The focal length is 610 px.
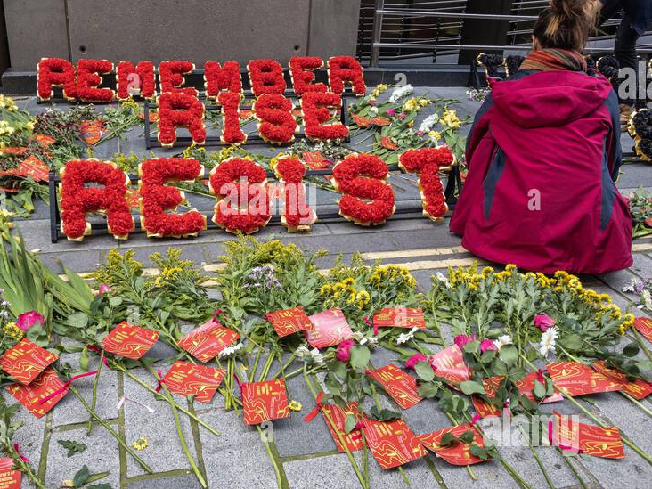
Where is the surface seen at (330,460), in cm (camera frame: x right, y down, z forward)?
(1, 81, 231)

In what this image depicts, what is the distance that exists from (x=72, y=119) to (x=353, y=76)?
3.34 metres

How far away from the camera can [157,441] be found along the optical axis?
2.32 meters

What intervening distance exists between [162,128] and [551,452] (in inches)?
168

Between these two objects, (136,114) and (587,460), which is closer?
(587,460)

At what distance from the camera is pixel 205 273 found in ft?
11.6

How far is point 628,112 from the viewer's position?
291 inches

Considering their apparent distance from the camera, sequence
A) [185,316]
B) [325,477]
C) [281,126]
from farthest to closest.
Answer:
[281,126] → [185,316] → [325,477]

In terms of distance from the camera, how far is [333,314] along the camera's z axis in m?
2.99

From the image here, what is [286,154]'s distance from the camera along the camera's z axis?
18.3 feet

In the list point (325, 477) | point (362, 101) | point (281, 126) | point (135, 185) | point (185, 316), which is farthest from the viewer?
point (362, 101)

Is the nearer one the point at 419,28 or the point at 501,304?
the point at 501,304

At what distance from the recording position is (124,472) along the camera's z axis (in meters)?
2.16

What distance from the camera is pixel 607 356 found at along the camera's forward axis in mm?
2983

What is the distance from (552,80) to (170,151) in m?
3.39

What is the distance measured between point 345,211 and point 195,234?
1.08 meters

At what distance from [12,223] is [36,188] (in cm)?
69

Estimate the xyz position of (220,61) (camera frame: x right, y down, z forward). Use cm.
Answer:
(-137, -236, 775)

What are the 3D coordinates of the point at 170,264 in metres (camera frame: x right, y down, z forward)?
(-0.84, 0.10, 3.22)

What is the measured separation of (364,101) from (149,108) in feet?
8.44

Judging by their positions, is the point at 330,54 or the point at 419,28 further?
the point at 419,28

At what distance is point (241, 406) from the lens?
255 cm

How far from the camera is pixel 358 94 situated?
24.6 ft
